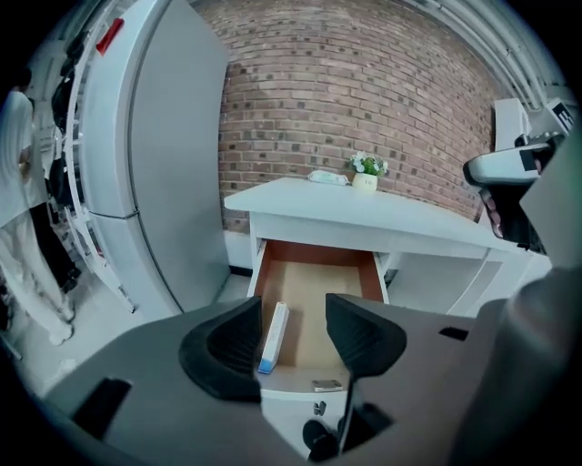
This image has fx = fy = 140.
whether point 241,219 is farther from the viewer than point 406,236 yes
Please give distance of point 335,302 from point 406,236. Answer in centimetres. approximately 27.0 cm
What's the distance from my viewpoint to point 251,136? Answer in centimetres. approximately 65.5 cm
